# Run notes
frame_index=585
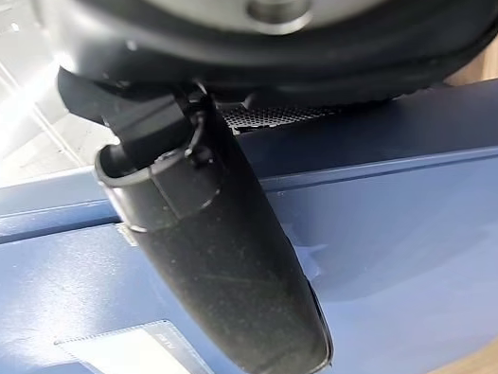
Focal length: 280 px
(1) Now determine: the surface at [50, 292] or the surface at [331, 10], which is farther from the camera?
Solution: the surface at [50, 292]
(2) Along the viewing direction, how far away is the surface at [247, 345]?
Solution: 72mm
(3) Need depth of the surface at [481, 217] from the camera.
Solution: 104mm
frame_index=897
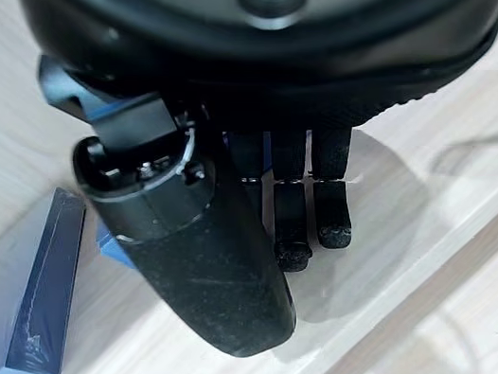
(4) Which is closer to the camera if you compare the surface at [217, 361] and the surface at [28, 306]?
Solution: the surface at [217, 361]
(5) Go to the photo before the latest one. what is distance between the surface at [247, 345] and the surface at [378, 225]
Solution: 61mm
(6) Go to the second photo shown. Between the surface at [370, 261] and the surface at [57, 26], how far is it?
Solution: 146mm
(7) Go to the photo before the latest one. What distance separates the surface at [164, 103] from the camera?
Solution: 57mm
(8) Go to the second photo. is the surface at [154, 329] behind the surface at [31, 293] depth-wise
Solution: no
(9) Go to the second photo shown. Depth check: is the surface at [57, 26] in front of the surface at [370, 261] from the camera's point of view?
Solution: yes
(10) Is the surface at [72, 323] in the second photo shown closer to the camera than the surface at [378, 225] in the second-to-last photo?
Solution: no
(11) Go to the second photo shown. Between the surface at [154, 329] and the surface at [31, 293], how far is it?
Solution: 111mm
